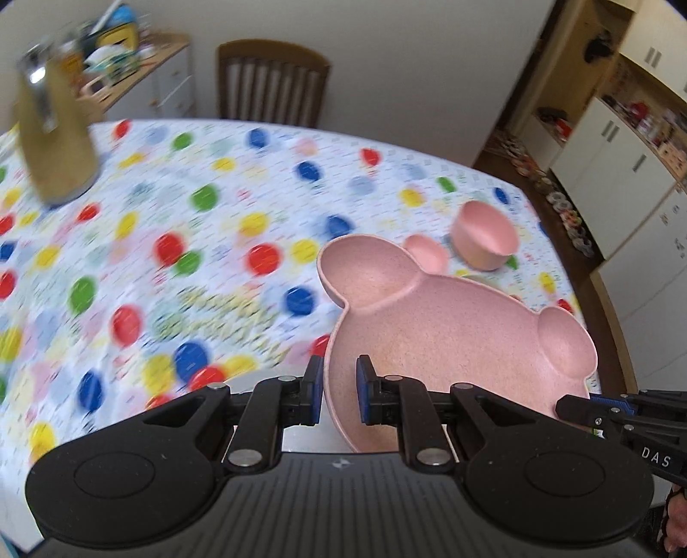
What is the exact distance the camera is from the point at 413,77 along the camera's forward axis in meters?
1.017

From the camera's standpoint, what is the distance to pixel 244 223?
0.422m

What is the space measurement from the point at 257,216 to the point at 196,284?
0.134m

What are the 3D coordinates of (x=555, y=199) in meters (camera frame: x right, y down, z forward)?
(1.731, -0.693, 2.087)

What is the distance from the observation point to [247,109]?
109.7 centimetres

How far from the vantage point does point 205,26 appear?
0.799m

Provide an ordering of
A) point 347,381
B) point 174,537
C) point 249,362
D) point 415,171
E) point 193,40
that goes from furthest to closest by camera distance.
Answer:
1. point 193,40
2. point 415,171
3. point 249,362
4. point 347,381
5. point 174,537

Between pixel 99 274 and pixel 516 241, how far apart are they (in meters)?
0.600

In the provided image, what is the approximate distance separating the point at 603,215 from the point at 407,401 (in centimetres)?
242.8

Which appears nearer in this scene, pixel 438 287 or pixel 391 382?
pixel 391 382

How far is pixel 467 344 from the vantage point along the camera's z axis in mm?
204

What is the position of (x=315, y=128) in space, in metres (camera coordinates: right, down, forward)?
(-0.088, -0.579, 1.077)

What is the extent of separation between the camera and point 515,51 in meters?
0.856

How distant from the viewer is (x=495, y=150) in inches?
92.39

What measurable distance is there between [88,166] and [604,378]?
2229mm

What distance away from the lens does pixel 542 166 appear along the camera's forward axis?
7.401 feet

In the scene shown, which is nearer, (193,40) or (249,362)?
(249,362)
